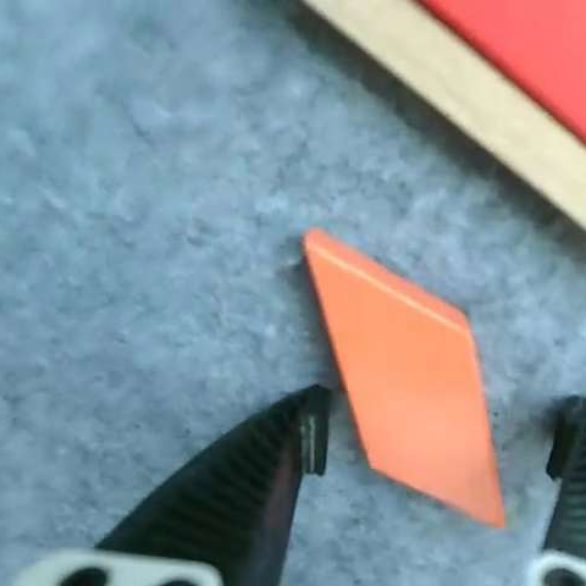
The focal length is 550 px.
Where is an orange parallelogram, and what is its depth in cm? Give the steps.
Location: (403, 347)
Edges: (348, 395), (476, 358)
Size in pixels = √((476 - 348)² + (395 - 358)²) = 133 px
Physical size ≈ 2.5 cm
Depth = focal length × physical size / size in pixels = 550 × 2.5 / 133 = 10.3 cm
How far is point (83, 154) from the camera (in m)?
0.094
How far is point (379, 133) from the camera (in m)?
0.092
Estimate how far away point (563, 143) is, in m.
0.085
